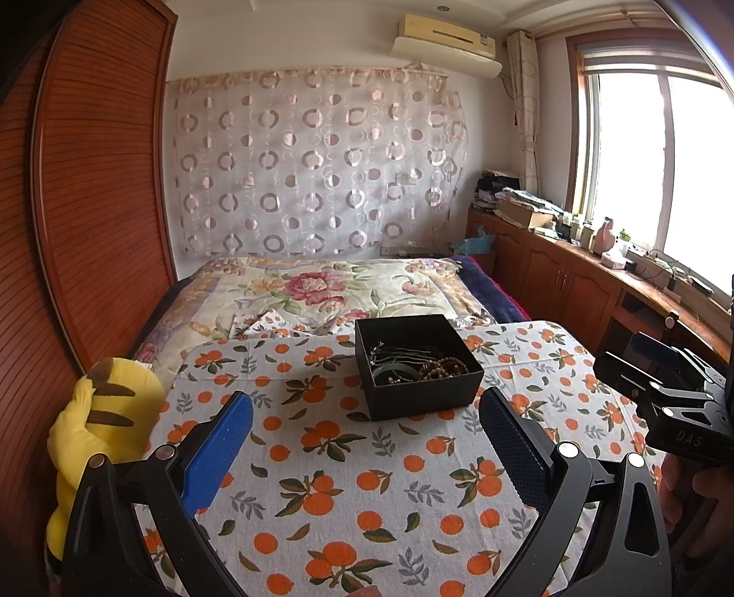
Measured from the camera, the black box at pixel (420,367) is 13.9 inches away.
Point (191,291) lies at roughly 40.7 inches from the camera.
From where the picture was taken, the orange-print cloth at pixel (344,481) is about 9.2 inches away.
From where the picture was taken, point (295,216) is about 78.6 inches away.
From the camera's viewpoint, the closer of the bed at pixel (298,286) and point (501,486) is point (501,486).
